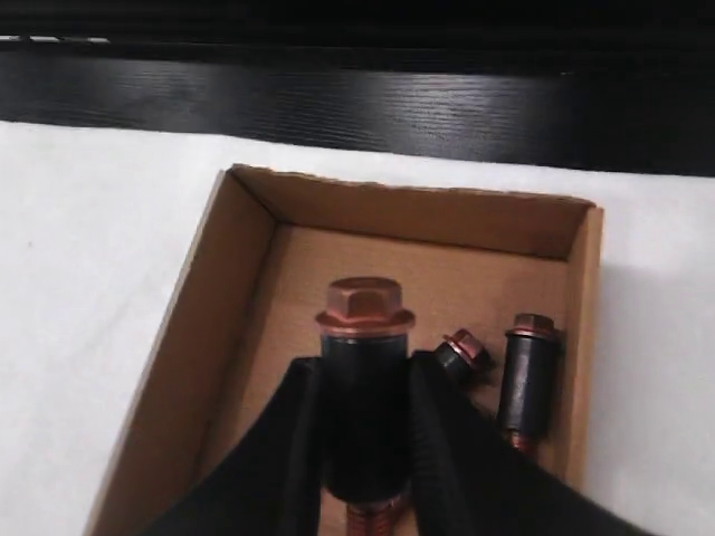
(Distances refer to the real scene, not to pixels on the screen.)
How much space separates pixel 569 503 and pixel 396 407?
0.144 ft

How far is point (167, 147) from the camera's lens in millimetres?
330

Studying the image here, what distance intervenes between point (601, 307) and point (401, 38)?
0.601 ft

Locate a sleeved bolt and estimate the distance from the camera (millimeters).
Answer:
(363, 323), 106 millimeters

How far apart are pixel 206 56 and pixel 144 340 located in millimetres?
187

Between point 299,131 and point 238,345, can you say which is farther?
point 299,131

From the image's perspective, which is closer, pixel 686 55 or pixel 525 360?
pixel 525 360

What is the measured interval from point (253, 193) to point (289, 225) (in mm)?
30

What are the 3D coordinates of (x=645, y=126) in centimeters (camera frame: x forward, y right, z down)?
(25.5, 13.0, -5.6)

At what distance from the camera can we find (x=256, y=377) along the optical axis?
0.820 feet

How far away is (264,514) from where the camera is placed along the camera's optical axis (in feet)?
0.221

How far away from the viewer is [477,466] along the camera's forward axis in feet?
0.251

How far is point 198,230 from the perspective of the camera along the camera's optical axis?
0.755 ft

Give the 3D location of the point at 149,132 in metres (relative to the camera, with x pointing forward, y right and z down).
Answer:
(0.340, -0.131, -0.071)

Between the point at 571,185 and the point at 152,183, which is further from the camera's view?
the point at 152,183

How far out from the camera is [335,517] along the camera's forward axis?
0.218 meters

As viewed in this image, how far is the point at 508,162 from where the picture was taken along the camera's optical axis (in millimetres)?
265

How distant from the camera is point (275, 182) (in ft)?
0.778
